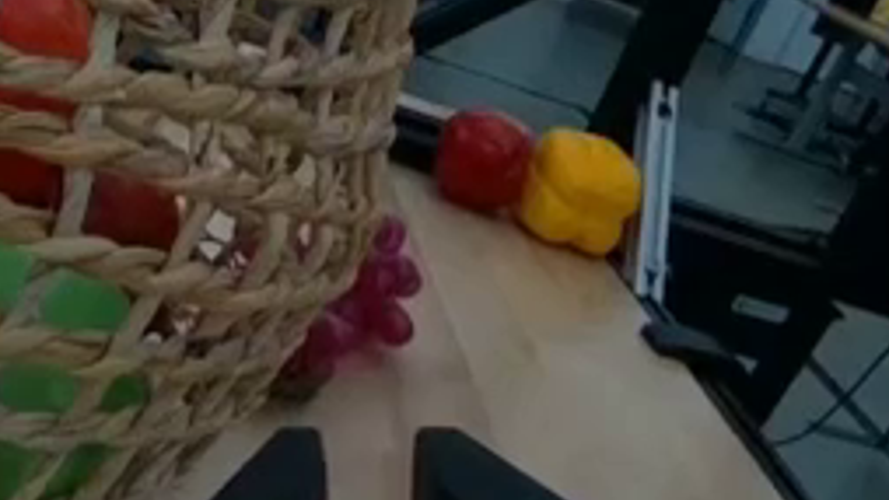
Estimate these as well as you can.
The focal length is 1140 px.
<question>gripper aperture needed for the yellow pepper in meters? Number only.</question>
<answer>0.068</answer>
